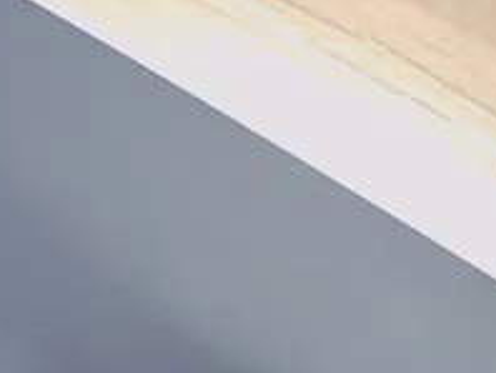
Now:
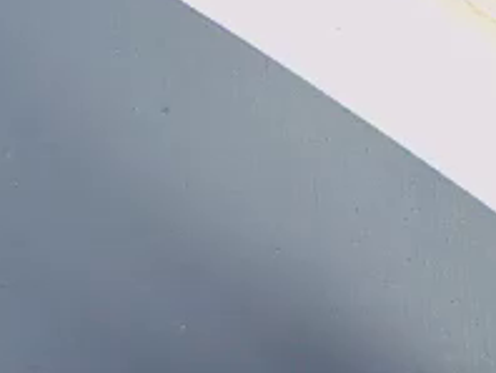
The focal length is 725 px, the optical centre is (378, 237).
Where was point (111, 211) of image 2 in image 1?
[199, 251]
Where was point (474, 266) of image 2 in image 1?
[420, 271]
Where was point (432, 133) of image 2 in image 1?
[390, 195]
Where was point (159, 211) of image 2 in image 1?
[230, 249]
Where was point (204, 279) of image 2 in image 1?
[260, 288]
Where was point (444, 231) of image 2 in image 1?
[401, 252]
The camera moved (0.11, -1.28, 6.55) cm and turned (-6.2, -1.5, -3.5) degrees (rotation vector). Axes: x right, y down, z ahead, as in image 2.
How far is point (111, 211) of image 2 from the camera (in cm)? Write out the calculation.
Match in image 1: (199, 251)
Lens distortion: too large to triangulate
Depth by eye ≈ 9.2 cm
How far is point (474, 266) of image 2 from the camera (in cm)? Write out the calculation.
Match in image 1: (420, 271)
Lens distortion: small
With the camera's turn undone = (420, 271) rotated by (6.2, 1.5, 3.5) degrees = (439, 196)
Disparity in y = 196 - 266 = -70 px
Pixels from centre = 196 - 237 = -41 px
Depth = (focal length × move down - pixels from centre × move ahead) / disparity = (725 × (-1.28) - (-41) × 6.55) / (-70) = (-928 - (-268.55)) / (-70) = -659.45 / (-70) = 9.4 cm
